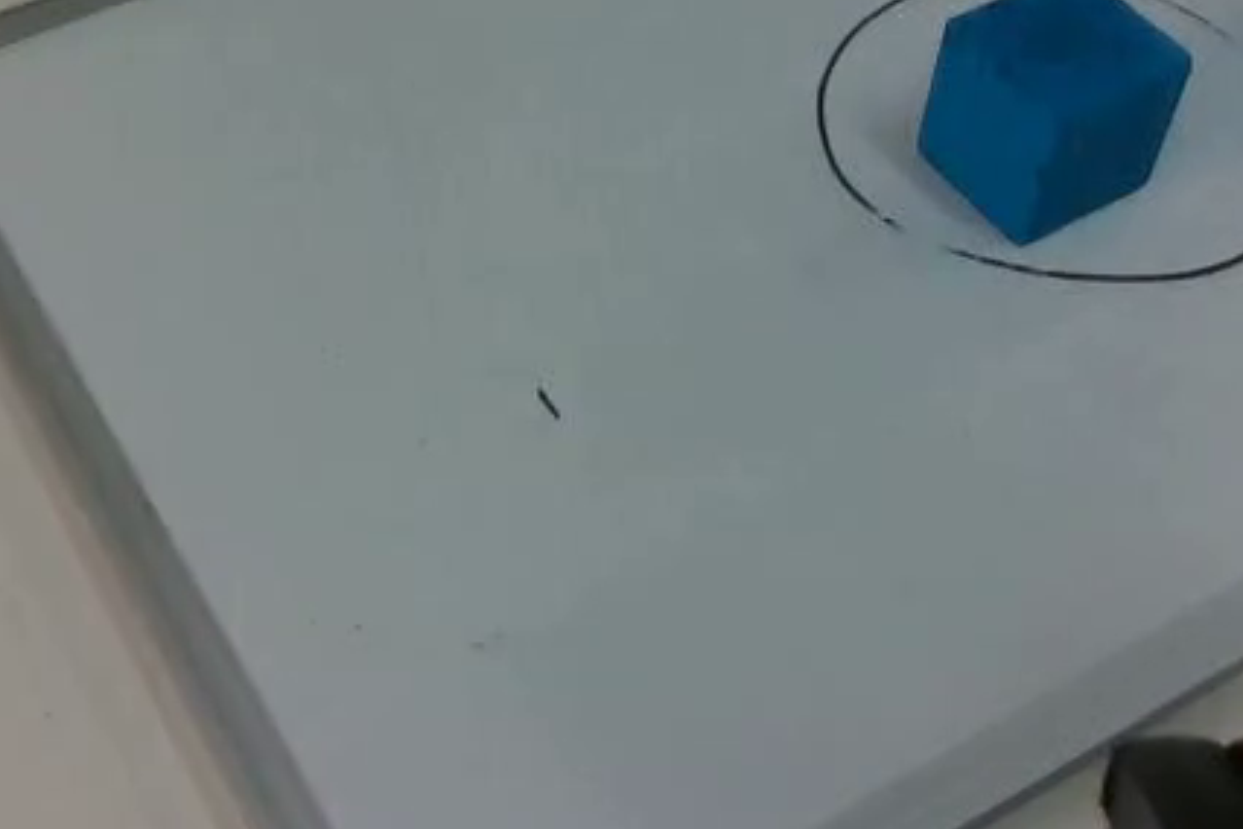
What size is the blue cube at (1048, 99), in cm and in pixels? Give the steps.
True size: about 7.6 cm
Edge pixels: (958, 16), (1143, 186)
Apparent size = sqrt((1143 - 958)^2 + (186 - 16)^2) = 251 px
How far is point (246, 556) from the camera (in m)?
0.456
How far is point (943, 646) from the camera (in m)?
0.433
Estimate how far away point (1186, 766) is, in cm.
11.2
